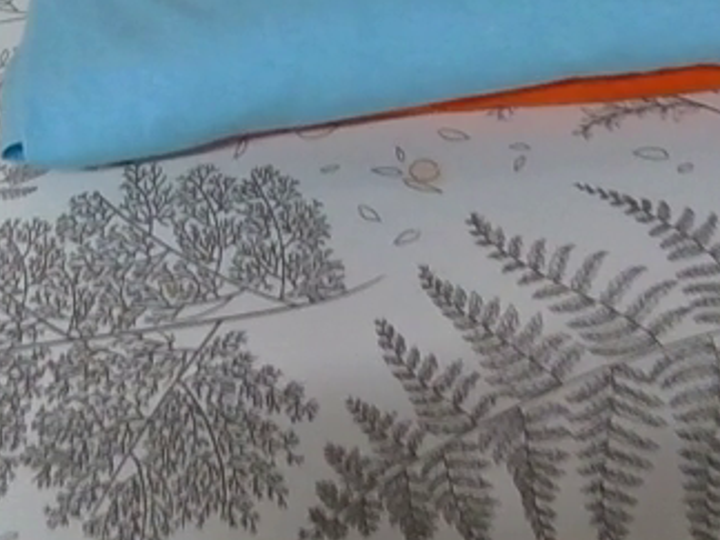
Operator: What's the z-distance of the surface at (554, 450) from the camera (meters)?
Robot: That's 0.180 meters.
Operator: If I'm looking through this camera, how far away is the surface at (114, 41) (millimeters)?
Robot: About 215 millimeters from the camera.
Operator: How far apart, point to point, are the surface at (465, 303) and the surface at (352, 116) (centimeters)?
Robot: The distance is about 5.6 centimeters.
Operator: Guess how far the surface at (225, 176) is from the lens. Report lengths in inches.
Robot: Its depth is about 9.1 inches.
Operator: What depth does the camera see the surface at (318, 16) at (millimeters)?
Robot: Roughly 209 millimeters.
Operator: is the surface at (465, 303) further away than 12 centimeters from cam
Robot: Yes.
